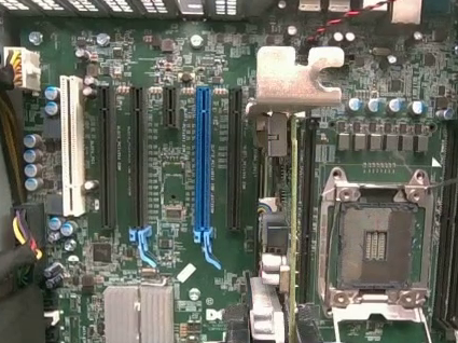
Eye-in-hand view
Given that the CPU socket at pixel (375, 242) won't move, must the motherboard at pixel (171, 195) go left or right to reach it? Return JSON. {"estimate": "right"}
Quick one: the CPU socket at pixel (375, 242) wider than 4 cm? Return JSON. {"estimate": true}
